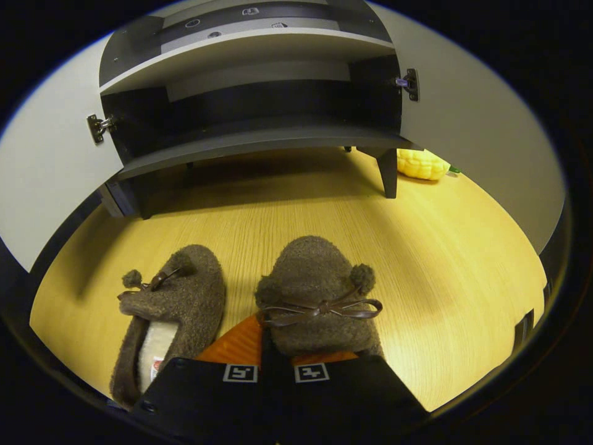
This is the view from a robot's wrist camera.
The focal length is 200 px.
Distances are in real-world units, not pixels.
Distance from the spot at (x=160, y=238) to the spot at (x=364, y=221)?

~33 centimeters

What's the distance from my viewpoint to the spot at (x=262, y=189)?

That's 37 centimeters.

From where this photo was taken, how far away is the spot at (x=160, y=238)?

The depth is 27 centimeters.

